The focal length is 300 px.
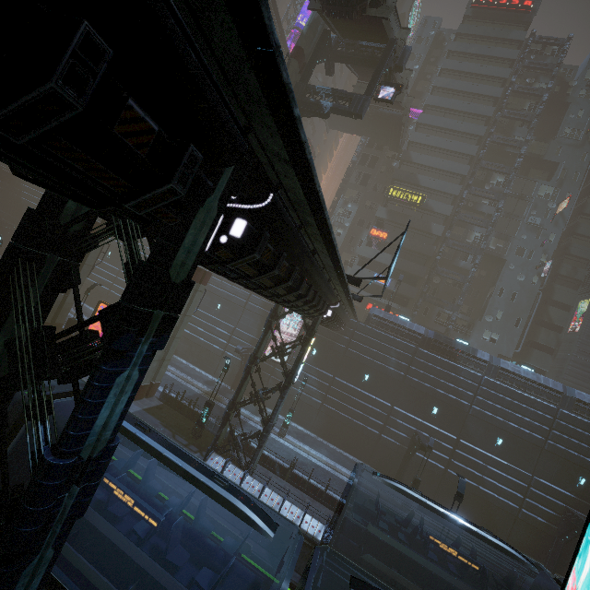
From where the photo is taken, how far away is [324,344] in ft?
99.3

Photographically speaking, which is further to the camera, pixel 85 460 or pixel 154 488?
pixel 154 488

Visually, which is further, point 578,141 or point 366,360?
point 578,141

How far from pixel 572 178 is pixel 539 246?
1022cm

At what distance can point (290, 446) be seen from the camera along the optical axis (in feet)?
79.2

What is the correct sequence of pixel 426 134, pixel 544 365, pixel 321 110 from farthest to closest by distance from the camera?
pixel 426 134, pixel 544 365, pixel 321 110

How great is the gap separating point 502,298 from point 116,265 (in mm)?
50526

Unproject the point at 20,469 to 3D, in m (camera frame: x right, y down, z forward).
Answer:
(-7.84, 5.00, 8.44)

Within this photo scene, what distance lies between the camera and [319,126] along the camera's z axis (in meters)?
52.9

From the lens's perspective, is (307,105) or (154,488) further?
(307,105)

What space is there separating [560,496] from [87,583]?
1283 inches

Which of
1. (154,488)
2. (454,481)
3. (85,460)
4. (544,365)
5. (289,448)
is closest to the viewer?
(85,460)

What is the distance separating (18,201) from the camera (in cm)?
4450

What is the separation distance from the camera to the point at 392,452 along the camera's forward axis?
1077 inches

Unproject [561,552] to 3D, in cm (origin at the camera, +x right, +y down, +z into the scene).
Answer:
(2050, 1979, 2266)

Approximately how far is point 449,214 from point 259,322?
28592mm

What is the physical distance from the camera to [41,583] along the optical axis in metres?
4.68

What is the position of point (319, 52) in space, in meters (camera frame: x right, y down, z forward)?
(1.90, -18.87, 22.92)

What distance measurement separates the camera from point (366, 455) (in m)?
27.8

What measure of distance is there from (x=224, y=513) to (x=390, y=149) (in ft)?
152

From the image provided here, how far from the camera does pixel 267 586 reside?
41.2ft

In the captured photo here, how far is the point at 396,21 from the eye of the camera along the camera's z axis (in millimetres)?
22422

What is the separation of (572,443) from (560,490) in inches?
152
